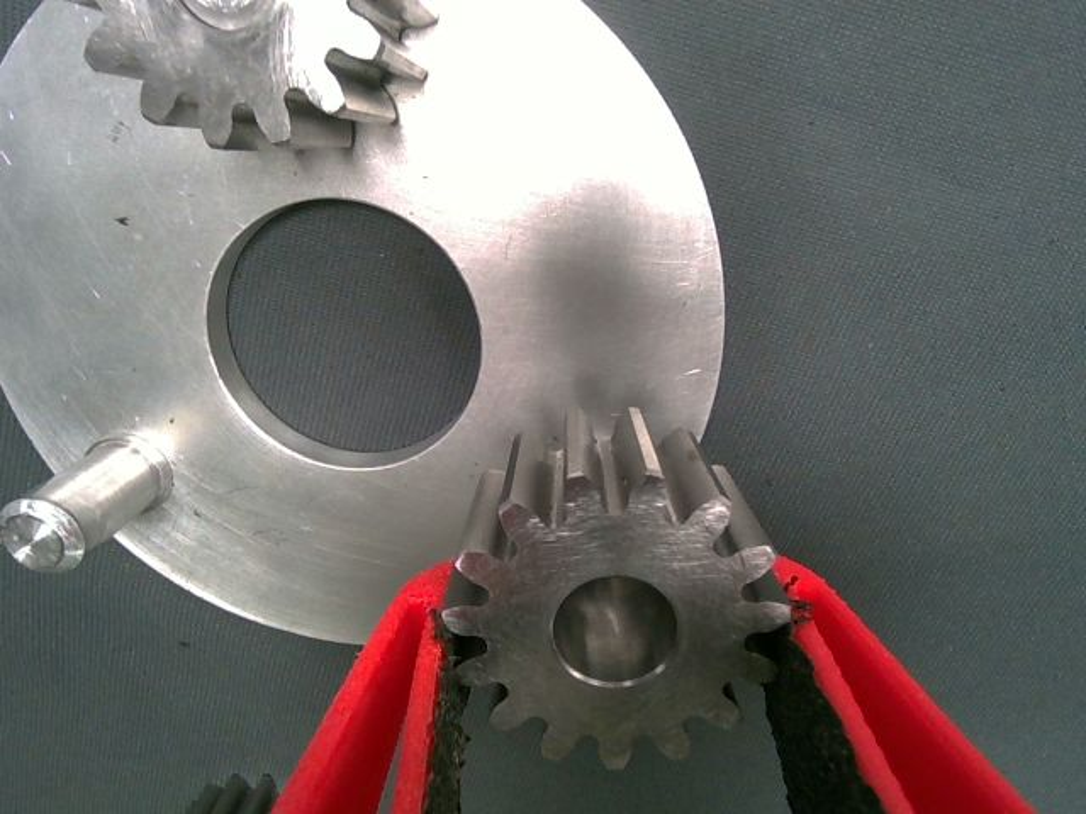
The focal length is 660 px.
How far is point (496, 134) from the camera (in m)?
0.105
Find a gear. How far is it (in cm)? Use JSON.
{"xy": [623, 606], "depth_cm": 8.5}
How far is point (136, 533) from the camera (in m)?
0.135
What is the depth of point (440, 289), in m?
0.121
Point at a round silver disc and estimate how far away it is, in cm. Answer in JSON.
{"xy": [537, 156], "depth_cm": 10.6}
